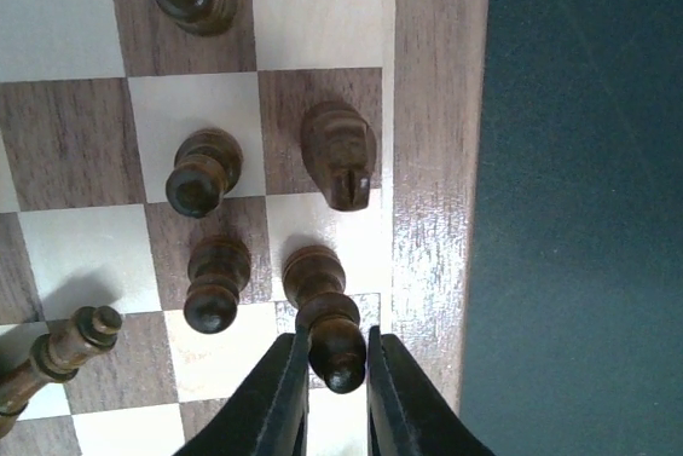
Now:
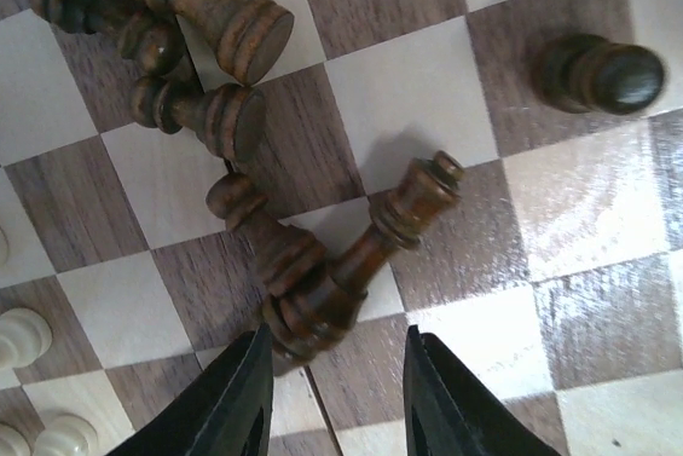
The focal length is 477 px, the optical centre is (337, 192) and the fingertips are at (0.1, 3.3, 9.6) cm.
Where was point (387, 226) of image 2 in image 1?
[39, 365]
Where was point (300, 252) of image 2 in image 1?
out of view
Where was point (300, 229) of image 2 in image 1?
out of view
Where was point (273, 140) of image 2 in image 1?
out of view
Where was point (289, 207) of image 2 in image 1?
out of view
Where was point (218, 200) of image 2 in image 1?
out of view
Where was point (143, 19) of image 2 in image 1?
out of view
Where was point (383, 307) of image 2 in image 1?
[51, 409]
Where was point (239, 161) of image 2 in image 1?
out of view
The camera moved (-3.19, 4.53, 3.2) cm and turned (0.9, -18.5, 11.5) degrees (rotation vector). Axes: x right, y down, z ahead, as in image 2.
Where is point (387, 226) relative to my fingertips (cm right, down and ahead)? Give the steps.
In image 1: (39, 365)
Lens distortion: small
Corrected for the turn = (39, 365) rotated by (-0.9, 18.5, -11.5) degrees = (255, 388)
Disparity in y = 388 − 226 = 162 px
Pixels from centre = 388 − 192 = 196 px
Depth = (focal length × move down − pixels from centre × move ahead) ÷ disparity = (477 × 4.53 − 196 × 3.2) ÷ 162 = (2160.81 − 627.2) ÷ 162 = 1533.61 ÷ 162 = 9.5 cm
Right of the camera = (x − centre x) × depth ÷ focal length = (387 − 337) × 9.5 ÷ 477 = 1.0 cm
Down from the camera = (y − centre y) × depth ÷ focal length = (226 − 192) × 9.5 ÷ 477 = 0.7 cm
Offset = (right, down, depth) − fingertips = (1.0, 0.7, 9.5) − (0.1, 3.3, 9.6) = (0.9, -2.6, -0.1) cm
Between the fingers? no
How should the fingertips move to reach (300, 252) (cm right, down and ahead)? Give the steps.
In image 1: out of view, so can't triangulate
Estimated depth ≈ 10.0 cm
Right of the camera = (x − centre x) × depth ÷ focal length = (300 − 337) × 10.0 ÷ 477 = -0.8 cm
Down from the camera = (y − centre y) × depth ÷ focal length = (252 − 192) × 10.0 ÷ 477 = 1.3 cm
Offset = (right, down, depth) − fingertips = (-0.8, 1.3, 10.0) − (0.1, 3.3, 9.6) = (-0.9, -2.0, 0.4) cm
Between the fingers? maybe
